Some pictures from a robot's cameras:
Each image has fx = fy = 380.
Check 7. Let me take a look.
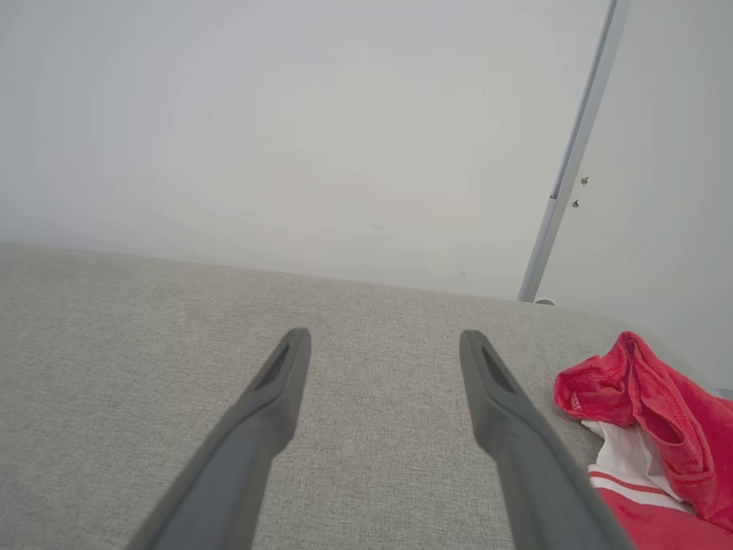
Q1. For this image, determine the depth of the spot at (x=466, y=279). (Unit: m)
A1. 0.626

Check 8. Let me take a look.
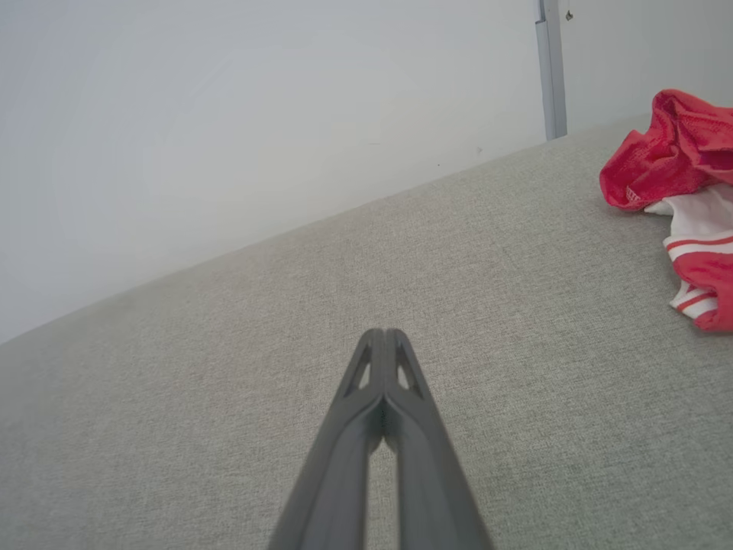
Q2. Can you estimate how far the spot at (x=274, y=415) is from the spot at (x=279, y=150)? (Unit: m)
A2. 0.438

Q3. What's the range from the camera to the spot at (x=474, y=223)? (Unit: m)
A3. 0.301

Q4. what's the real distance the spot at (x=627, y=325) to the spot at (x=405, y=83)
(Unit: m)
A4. 0.454

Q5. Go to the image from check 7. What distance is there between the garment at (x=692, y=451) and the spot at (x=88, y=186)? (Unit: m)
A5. 0.770

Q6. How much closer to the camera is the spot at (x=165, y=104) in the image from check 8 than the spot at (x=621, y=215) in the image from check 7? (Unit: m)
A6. 0.084

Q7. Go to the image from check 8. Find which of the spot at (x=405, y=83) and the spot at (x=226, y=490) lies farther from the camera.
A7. spot at (x=405, y=83)

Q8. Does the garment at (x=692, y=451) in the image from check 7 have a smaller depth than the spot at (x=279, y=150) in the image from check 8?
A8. Yes

